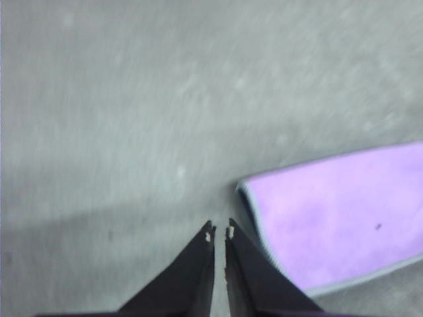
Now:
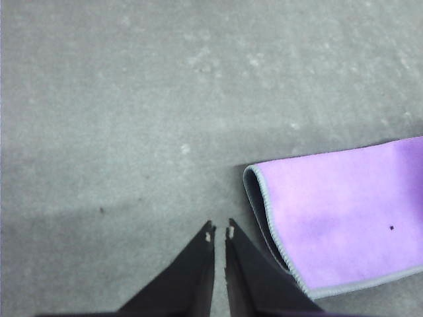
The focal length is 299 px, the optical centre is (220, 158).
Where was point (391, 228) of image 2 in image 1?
[379, 226]
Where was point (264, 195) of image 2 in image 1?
[255, 208]
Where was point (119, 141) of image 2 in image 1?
[120, 170]
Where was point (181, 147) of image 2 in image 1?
[177, 168]
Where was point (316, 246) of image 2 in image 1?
[306, 250]
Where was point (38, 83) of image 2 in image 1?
[45, 124]
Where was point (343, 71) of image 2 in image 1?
[324, 82]
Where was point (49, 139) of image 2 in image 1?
[59, 174]
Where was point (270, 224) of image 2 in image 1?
[262, 234]
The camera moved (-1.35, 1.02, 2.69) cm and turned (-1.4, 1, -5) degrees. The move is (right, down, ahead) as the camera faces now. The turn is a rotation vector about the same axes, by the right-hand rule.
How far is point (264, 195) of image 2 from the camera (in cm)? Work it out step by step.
Same point in image 1: (255, 208)
Lens distortion: small
Without the rotation = (255, 208) rotated by (1.4, -1, 5) degrees = (245, 203)
Parallax in x = 245 - 264 = -19 px
Pixels from centre = 245 - 220 = 25 px
Depth = (focal length * move right - pixels from centre * move ahead) / parallax = (299 * (-1.35) - 25 * 2.69) / (-19) = (-403.65 - 67.25) / (-19) = -470.9 / (-19) = 24.8 cm
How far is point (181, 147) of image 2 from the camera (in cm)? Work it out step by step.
Same point in image 1: (177, 168)
Lens distortion: small
Without the rotation = (177, 168) rotated by (1.4, -1, 5) degrees = (171, 157)
Parallax in x = 171 - 181 = -10 px
Pixels from centre = 171 - 220 = -49 px
Depth = (focal length * move right - pixels from centre * move ahead) / parallax = (299 * (-1.35) - (-49) * 2.69) / (-10) = (-403.65 - (-131.81)) / (-10) = -271.84 / (-10) = 27.2 cm
